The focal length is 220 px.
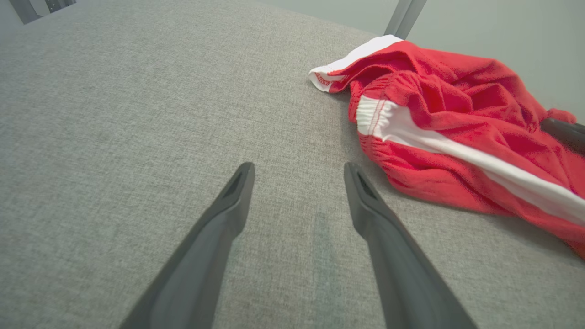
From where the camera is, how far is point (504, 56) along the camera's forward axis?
62.9cm

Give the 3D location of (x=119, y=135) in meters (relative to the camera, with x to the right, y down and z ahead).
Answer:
(-0.110, -0.013, 0.137)

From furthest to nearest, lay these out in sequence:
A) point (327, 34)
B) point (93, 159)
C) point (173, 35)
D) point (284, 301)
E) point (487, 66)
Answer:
point (327, 34), point (173, 35), point (487, 66), point (93, 159), point (284, 301)

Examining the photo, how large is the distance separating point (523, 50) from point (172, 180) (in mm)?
929

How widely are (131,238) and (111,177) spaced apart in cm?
3.9

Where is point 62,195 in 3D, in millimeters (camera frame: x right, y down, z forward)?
(-122, 21, 111)

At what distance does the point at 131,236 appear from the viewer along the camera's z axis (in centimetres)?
10.7

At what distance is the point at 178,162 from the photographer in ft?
0.436

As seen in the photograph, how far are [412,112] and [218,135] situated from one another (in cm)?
12.4

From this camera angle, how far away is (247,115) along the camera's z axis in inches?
6.48

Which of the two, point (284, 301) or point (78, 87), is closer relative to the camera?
point (284, 301)

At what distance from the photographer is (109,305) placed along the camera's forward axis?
0.301 feet

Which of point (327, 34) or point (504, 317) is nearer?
point (504, 317)

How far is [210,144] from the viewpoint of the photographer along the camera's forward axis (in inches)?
5.68

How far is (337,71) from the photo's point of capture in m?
0.182

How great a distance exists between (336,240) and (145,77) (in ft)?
0.606

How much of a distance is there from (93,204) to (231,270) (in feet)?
0.266

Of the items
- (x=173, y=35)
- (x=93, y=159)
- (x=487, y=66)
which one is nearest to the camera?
(x=93, y=159)

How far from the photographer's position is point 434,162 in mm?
137

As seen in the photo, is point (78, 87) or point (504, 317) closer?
point (504, 317)

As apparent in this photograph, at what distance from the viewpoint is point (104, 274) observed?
9.7 centimetres

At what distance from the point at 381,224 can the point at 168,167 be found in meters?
0.119

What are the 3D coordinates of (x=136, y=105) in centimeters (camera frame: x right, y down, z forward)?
(-11.1, -3.6, 15.3)
